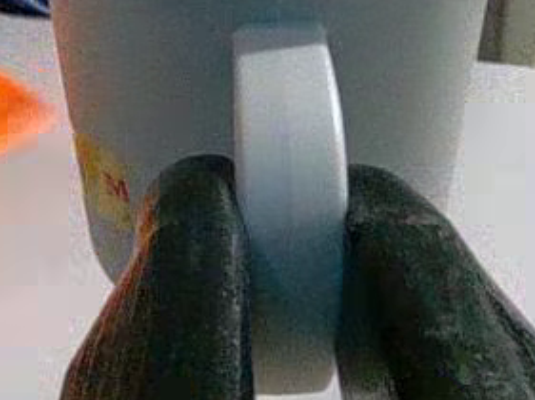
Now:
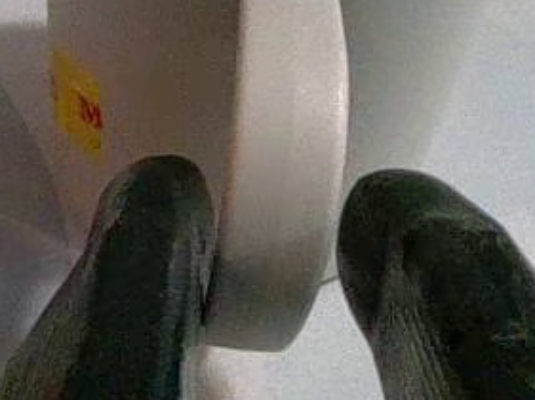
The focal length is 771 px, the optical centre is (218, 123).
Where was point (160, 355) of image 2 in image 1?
on the gripper
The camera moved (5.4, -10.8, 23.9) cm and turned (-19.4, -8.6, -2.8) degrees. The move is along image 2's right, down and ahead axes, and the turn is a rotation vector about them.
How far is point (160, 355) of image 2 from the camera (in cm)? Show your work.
Same point in image 1: it moves with the camera, so can't triangulate
Depth: about 6.4 cm
